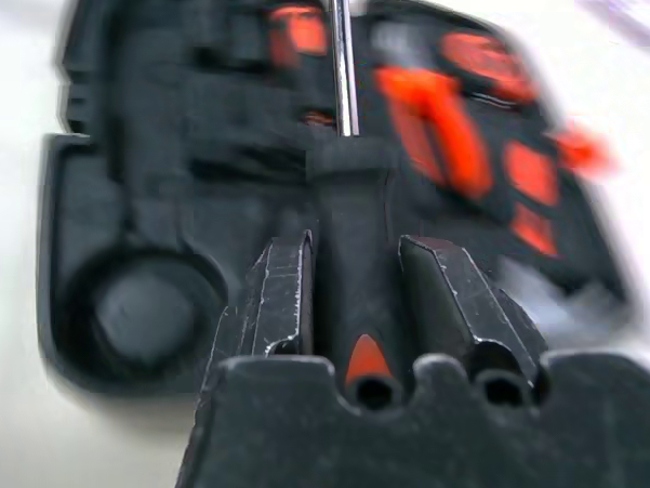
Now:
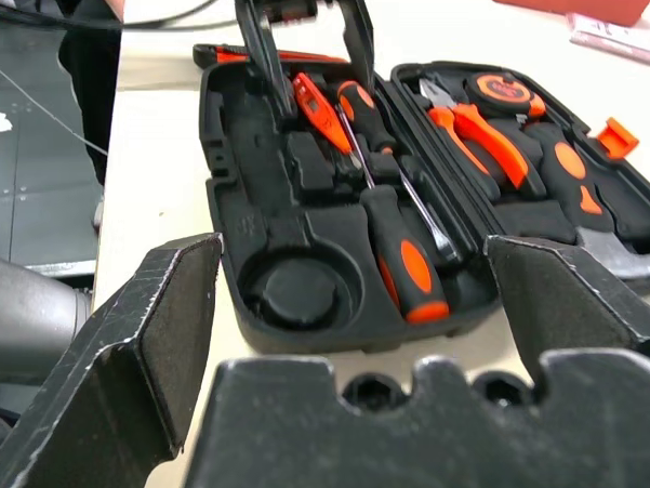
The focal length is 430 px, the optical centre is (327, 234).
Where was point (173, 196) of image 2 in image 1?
[18, 136]
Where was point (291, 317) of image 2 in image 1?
[129, 355]
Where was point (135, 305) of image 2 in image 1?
on the gripper
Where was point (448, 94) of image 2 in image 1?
[415, 49]
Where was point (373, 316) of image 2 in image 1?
hidden
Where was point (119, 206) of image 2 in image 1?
out of view
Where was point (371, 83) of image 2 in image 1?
[321, 17]
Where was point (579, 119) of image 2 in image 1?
[552, 115]
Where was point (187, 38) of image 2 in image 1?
out of view
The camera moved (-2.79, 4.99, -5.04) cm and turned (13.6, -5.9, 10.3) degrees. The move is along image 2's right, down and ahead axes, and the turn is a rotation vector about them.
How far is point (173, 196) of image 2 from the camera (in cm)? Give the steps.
In image 1: (18, 136)
Lens distortion: small
Corrected for the turn = (18, 136) rotated by (-13.6, 5.9, -10.3) degrees = (81, 291)
Parallax in y = 291 - 196 = 95 px
Pixels from centre = 291 - 234 = 57 px
Depth = (focal length * move down - pixels from centre * move ahead) / parallax = (430 * 4.99 - 57 * (-5.04)) / 95 = (2145.7 - (-287.28)) / 95 = 2432.98 / 95 = 25.6 cm
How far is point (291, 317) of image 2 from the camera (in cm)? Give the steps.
In image 1: (129, 355)
Lens distortion: small
Corrected for the turn = (129, 355) rotated by (-13.6, 5.9, -10.3) degrees = (197, 501)
Parallax in y = 501 - 317 = 184 px
Pixels from centre = 501 - 234 = 267 px
Depth = (focal length * move down - pixels from centre * move ahead) / parallax = (430 * 4.99 - 267 * (-5.04)) / 184 = (2145.7 - (-1345.68)) / 184 = 3491.38 / 184 = 19.0 cm
